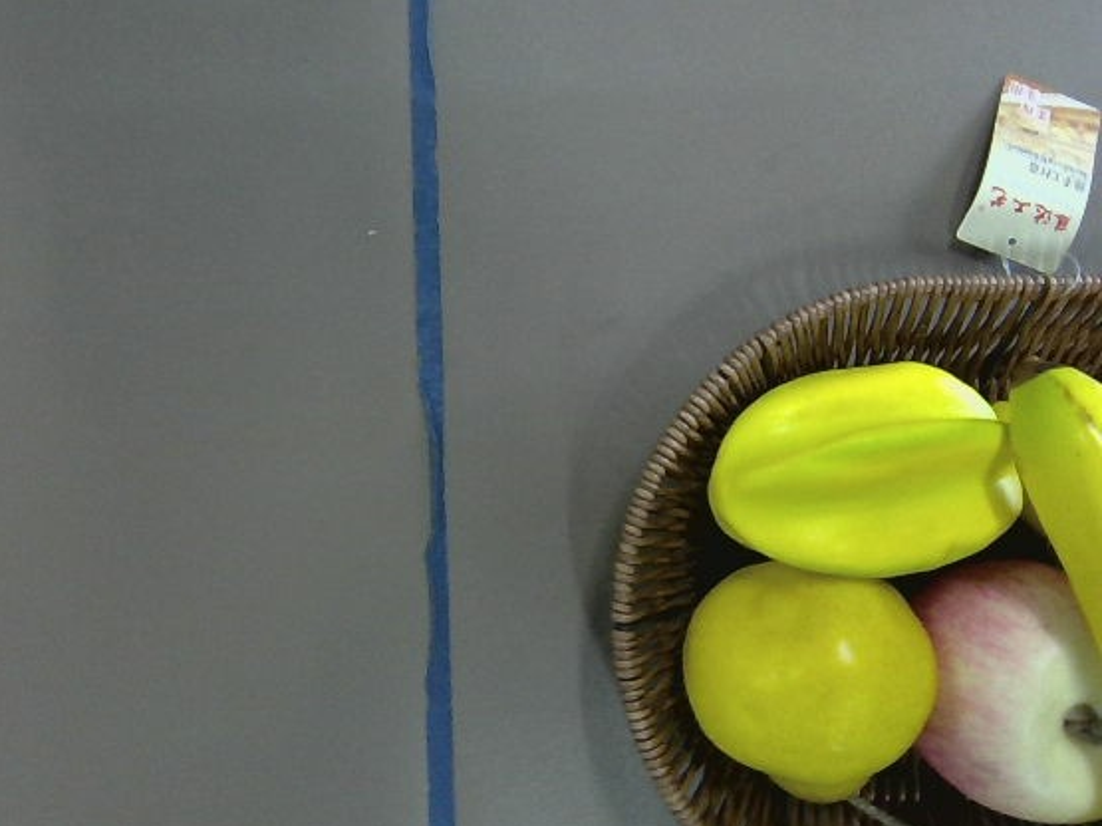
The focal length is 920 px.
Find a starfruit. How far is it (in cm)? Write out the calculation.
Pixel: (856, 471)
Endpoints: (710, 492), (1012, 453)
Span in pixels = sqrt((1012 - 710)^2 + (492 - 453)^2) = 305 px
Physical span ≈ 9.5 cm
Distance from the camera = focal length * physical span / span in pixels = 920 * 9.5 / 305 = 28.7 cm
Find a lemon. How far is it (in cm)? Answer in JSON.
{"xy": [809, 668], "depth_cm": 27.9}
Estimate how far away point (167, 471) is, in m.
0.348
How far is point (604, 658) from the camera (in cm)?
35.1
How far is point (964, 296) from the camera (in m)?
0.314
